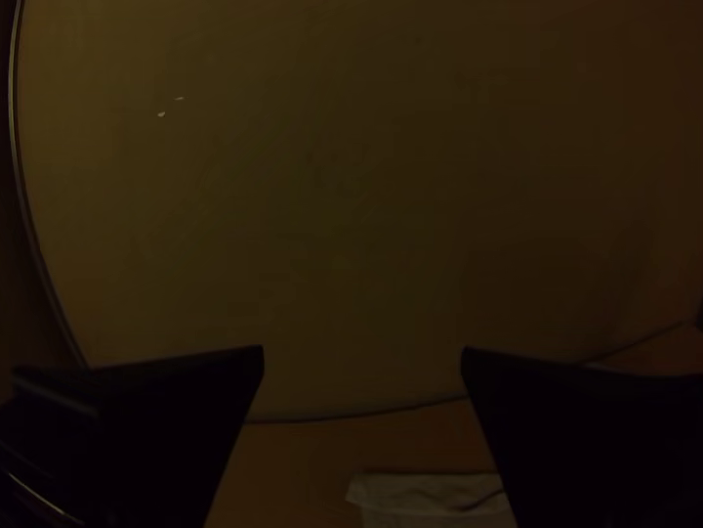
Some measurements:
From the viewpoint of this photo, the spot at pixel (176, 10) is 282 millimetres away.
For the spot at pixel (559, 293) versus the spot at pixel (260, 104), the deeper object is the spot at pixel (559, 293).
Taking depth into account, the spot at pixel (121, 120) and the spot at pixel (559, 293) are 686 millimetres apart.
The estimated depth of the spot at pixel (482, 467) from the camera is 390 millimetres.
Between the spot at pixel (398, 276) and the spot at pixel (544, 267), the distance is 232 millimetres.
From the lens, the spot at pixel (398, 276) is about 441 millimetres away.
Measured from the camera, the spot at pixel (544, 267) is 455 millimetres away.
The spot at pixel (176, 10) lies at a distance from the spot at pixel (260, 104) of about 182 millimetres.
